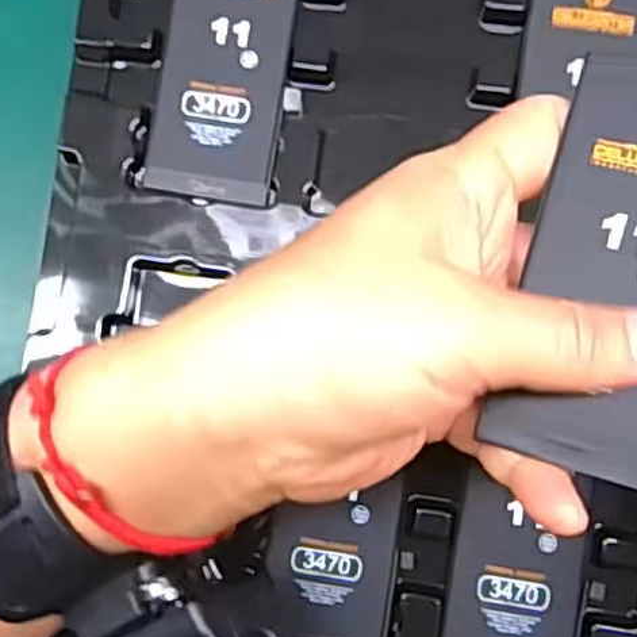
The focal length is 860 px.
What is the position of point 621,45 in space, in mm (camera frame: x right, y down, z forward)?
(102, -91, 295)

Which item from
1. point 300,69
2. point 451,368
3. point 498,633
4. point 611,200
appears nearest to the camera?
point 451,368

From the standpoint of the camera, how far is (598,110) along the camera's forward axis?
21.4 centimetres

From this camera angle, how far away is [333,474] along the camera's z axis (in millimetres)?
200

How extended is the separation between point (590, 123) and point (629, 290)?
0.042m

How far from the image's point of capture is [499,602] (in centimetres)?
27.4

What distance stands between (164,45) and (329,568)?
18.8cm

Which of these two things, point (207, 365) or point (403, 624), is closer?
point (207, 365)

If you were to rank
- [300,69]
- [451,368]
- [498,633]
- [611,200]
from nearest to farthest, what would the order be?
[451,368]
[611,200]
[498,633]
[300,69]

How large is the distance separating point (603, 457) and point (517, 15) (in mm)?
165

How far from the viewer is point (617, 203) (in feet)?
0.686

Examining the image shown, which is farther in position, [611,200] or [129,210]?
[129,210]

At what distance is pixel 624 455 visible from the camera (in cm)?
20.2

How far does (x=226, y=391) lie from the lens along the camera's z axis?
7.17 inches

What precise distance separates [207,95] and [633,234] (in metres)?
0.158

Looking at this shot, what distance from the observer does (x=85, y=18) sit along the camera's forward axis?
1.000 ft

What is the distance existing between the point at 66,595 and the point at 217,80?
6.99 inches

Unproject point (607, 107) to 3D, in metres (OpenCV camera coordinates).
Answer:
(0.071, -0.051, 0.213)

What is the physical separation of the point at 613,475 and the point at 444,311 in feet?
0.219

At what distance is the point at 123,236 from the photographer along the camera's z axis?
11.59 inches

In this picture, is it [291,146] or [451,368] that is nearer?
[451,368]

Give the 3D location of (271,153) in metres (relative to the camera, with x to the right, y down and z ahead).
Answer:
(-0.016, -0.056, 0.298)

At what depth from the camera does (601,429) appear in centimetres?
20.4
